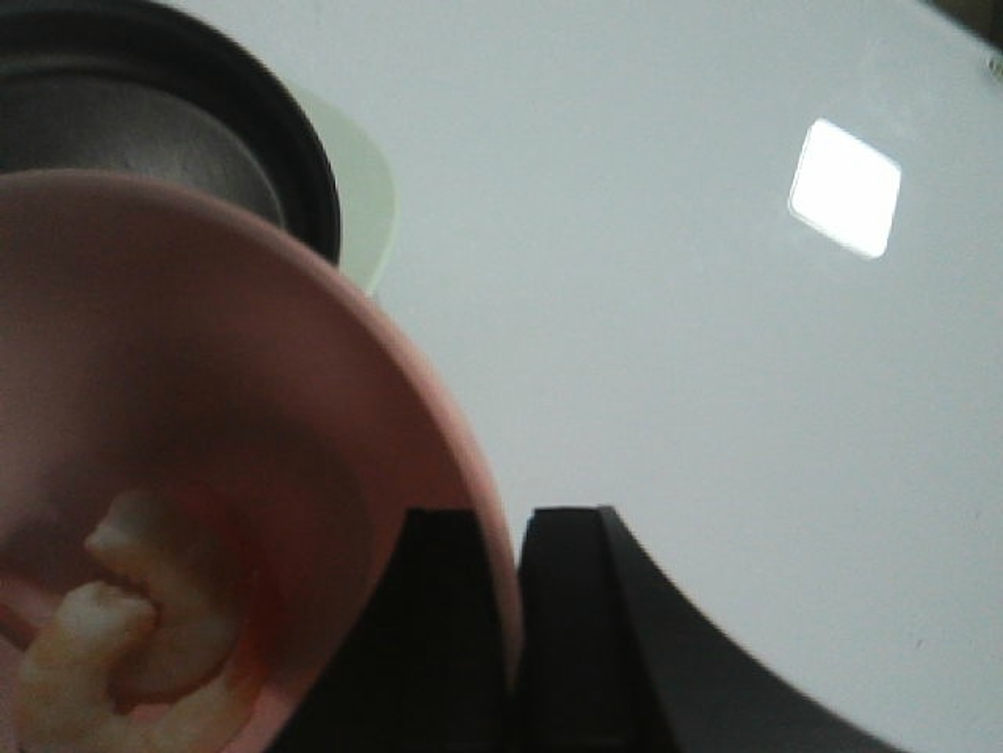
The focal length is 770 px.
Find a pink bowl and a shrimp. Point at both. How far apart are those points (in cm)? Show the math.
Pink bowl: pixel (185, 352), depth ≈ 14.8 cm
Shrimp: pixel (168, 556), depth ≈ 15.9 cm
Difference across the image ≈ 4.2 cm
Depth difference = 15.9 - 14.8 = 1.1 cm
Total distance = √(difference across the image² + depth difference²) = √(4.2² + 1.1²) = 4.3 cm
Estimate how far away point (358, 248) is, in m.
0.300
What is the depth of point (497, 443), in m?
0.363
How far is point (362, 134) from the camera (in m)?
0.314
